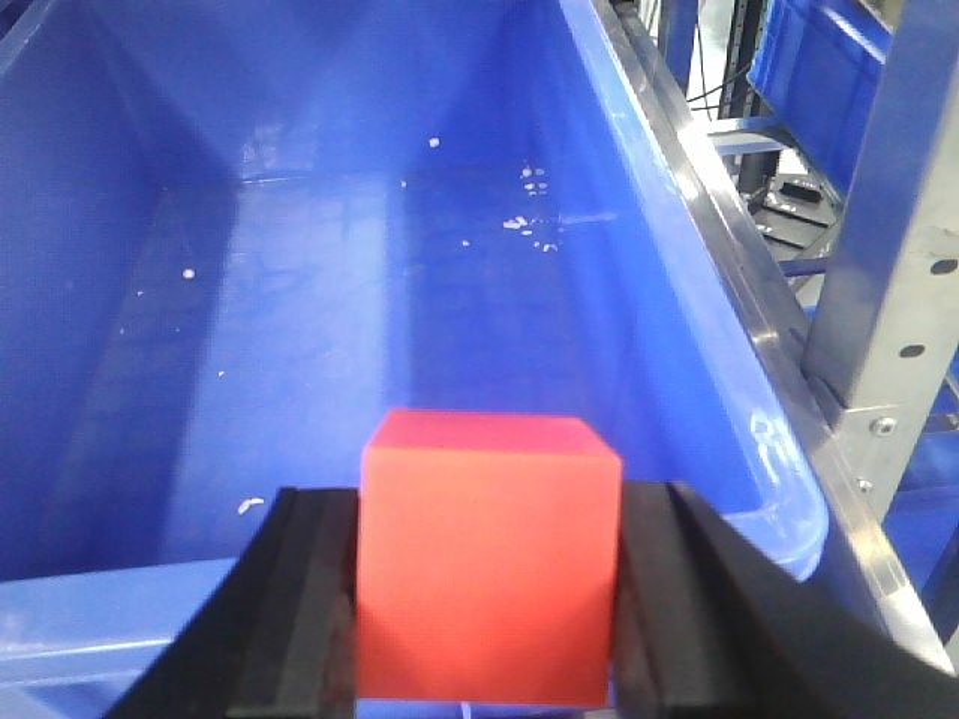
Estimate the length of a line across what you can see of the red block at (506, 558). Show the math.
Actual span: about 3.3 cm
Opposite edges: (358, 552), (614, 563)
Span in pixels = sqrt((614 - 358)^2 + (563 - 552)^2) = 256 px
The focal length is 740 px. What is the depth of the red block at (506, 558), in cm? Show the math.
Depth = focal length * actual span / span in pixels = 740 * 3.3 / 256 = 9.5 cm
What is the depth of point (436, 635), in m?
0.098
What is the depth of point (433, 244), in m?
0.560
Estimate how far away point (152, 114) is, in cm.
57.4
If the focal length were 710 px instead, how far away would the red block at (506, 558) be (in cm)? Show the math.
Depth = focal length * actual span / span in pixels = 710 * 3.3 / 256 = 9.2 cm
